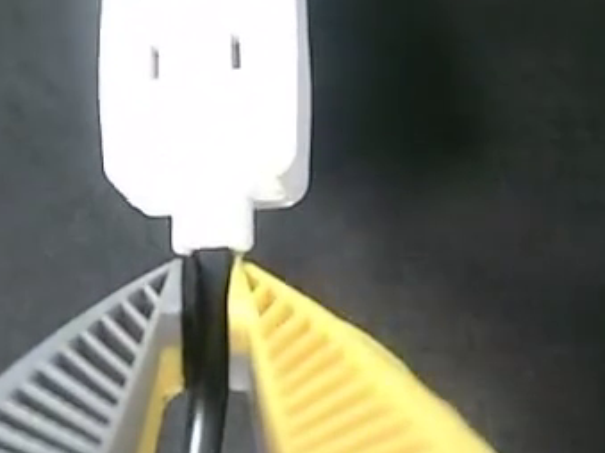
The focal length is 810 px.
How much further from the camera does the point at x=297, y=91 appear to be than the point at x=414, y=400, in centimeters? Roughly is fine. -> 2
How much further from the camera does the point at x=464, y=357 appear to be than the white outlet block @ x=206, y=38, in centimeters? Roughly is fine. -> 4
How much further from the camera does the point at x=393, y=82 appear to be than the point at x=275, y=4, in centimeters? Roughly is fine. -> 4
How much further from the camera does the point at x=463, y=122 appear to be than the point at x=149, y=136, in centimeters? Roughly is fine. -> 3
